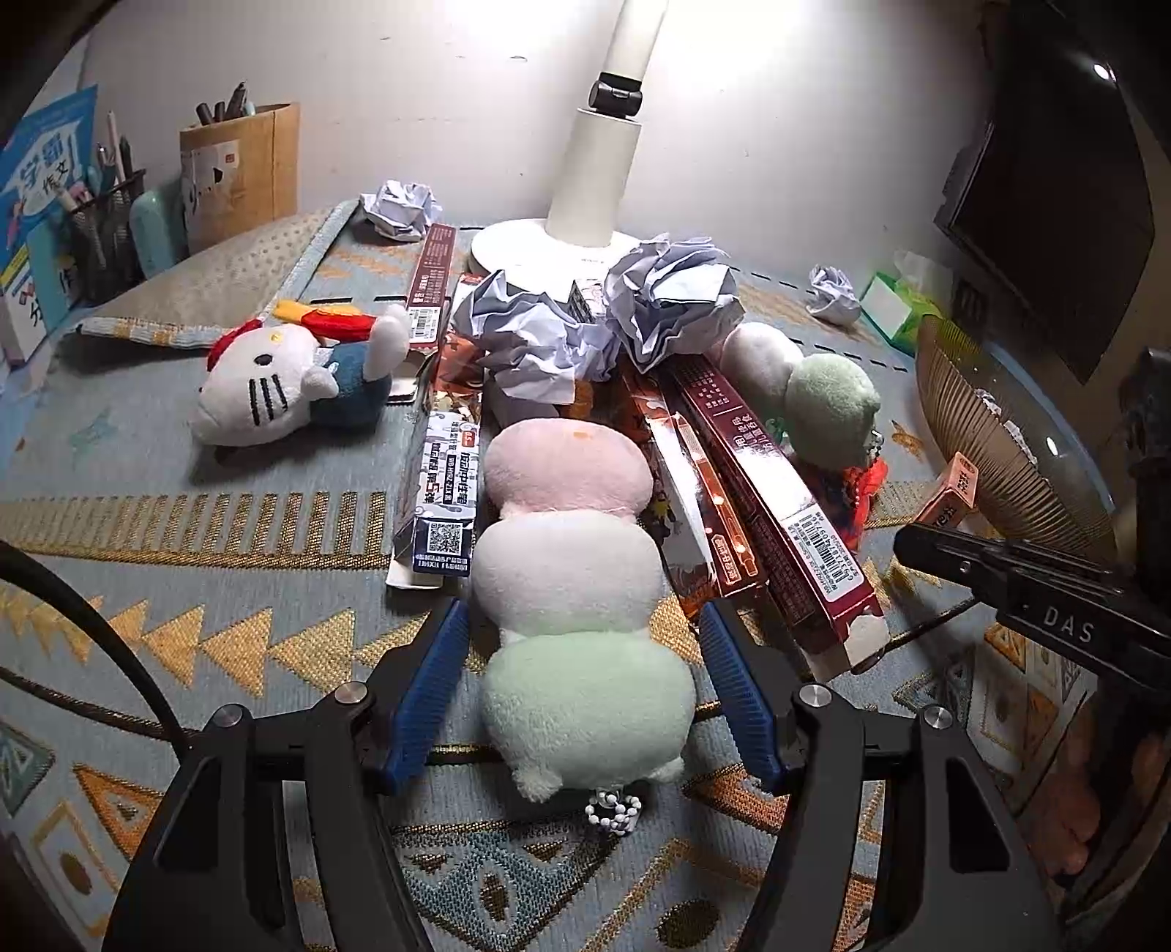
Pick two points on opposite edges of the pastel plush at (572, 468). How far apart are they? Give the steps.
True size ~ 5.3 cm
Edges: (483, 468), (648, 469)
Apparent size = sqrt((648 - 483)**2 + (469 - 468)**2) = 165 px
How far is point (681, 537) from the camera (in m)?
0.144
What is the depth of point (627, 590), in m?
0.114
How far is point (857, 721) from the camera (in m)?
0.062
